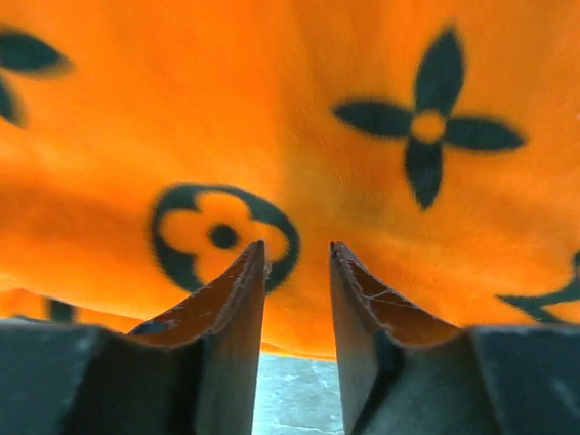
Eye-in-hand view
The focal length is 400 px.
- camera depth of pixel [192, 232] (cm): 15.8
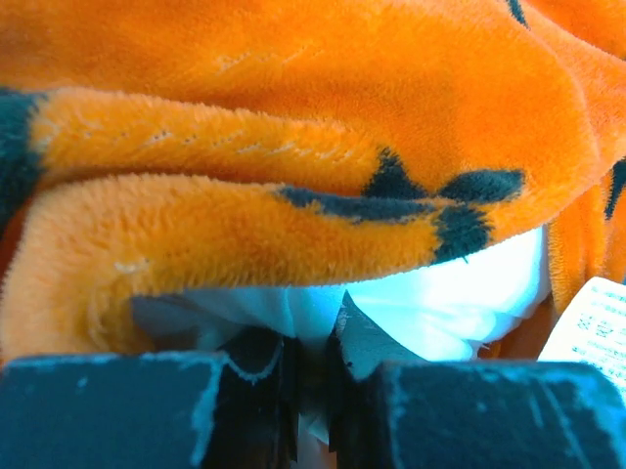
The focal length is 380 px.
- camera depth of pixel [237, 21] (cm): 9.2
